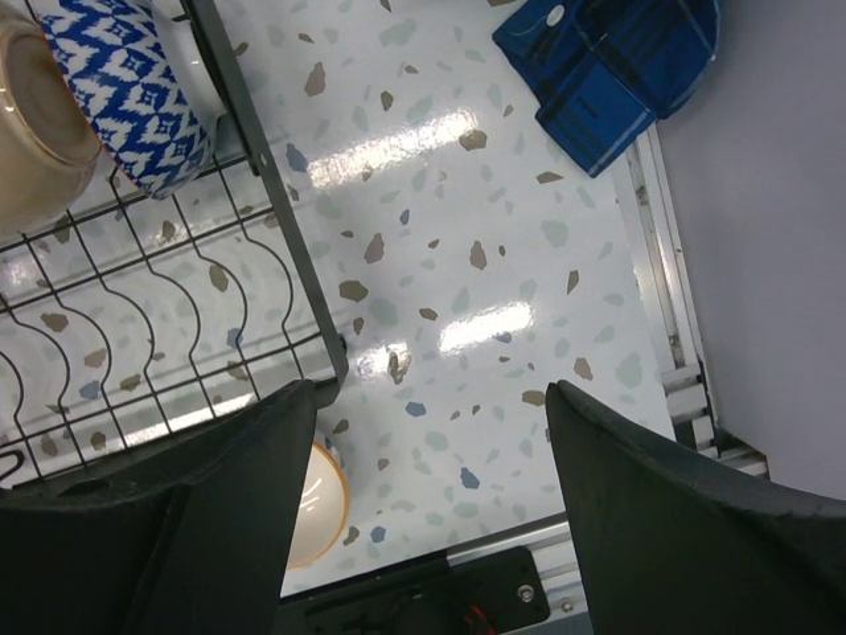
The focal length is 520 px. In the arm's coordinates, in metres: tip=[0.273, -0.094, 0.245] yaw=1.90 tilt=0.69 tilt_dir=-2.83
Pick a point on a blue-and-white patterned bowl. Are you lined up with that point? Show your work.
Blue-and-white patterned bowl: at (113, 46)
Going straight down, the gripper lands at: (426, 291)
Offset right in the picture ~ -0.145 m
Offset up in the picture ~ 0.129 m
Picture right, in the arm's axes = (cos(yaw), sin(yaw)) = (cos(1.90), sin(1.90)) = (-0.323, 0.946)
Picture up, in the arm's axes = (-sin(yaw), cos(yaw)) = (-0.946, -0.323)
Move = offset right * picture right + offset up * picture up = -0.145 * (-0.323, 0.946) + 0.129 * (-0.946, -0.323) = (-0.075, -0.179) m
Goal = tip + move = (0.273, -0.094) + (-0.075, -0.179) = (0.198, -0.273) m
Distance to move = sqrt((-0.075)**2 + (-0.179)**2) = 0.194 m
Lined up (within 0.02 m)? 0.194 >= 0.02, so no
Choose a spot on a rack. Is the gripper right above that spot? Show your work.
Rack: at (153, 316)
Going straight down, the gripper lands at: (426, 291)
Offset right in the picture ~ -0.202 m
Offset up in the picture ~ -0.018 m
Picture right, in the arm's axes = (cos(yaw), sin(yaw)) = (cos(1.90), sin(1.90)) = (-0.323, 0.946)
Picture up, in the arm's axes = (-sin(yaw), cos(yaw)) = (-0.946, -0.323)
Move = offset right * picture right + offset up * picture up = -0.202 * (-0.323, 0.946) + (-0.018) * (-0.946, -0.323) = (0.082, -0.185) m
Goal = tip + move = (0.273, -0.094) + (0.082, -0.185) = (0.355, -0.279) m
Distance to move = sqrt(0.082**2 + (-0.185)**2) = 0.202 m
Lined up (within 0.02 m)? 0.202 >= 0.02, so no
